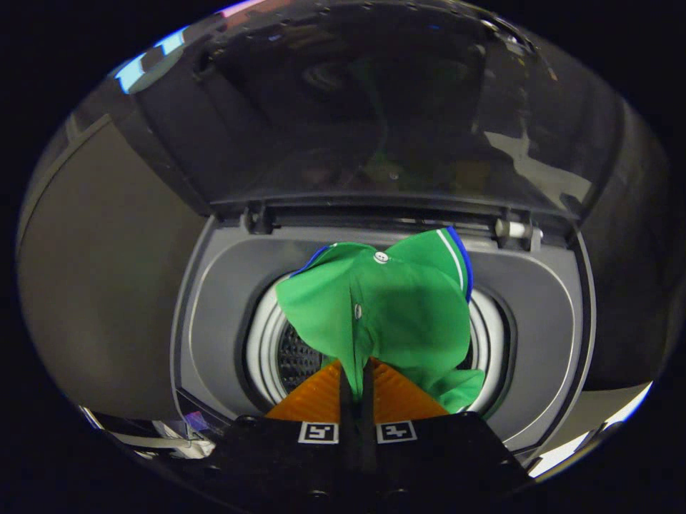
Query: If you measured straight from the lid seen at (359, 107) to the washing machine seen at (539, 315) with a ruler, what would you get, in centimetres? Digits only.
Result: 24.5
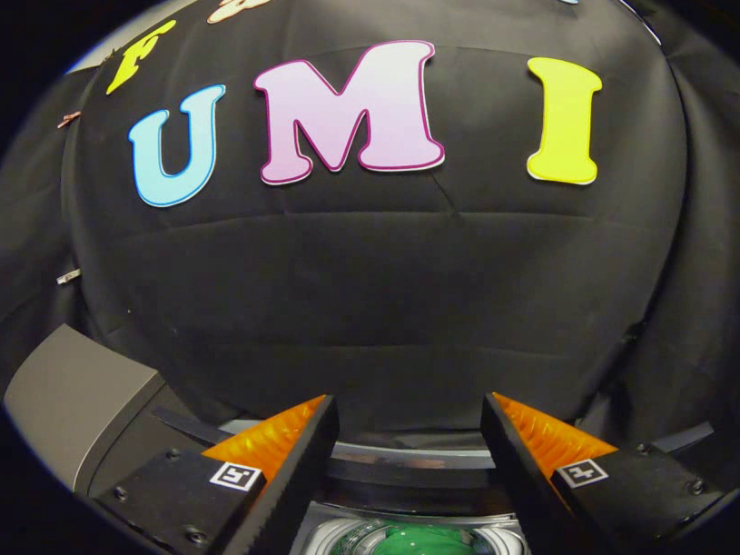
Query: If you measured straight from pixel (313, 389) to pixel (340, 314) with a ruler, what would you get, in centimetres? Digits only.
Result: 29.5
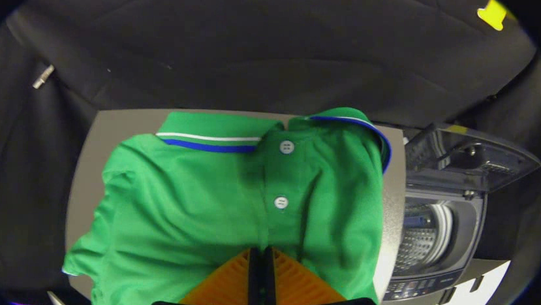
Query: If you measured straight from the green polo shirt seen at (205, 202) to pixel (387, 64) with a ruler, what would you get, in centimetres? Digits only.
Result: 69.2
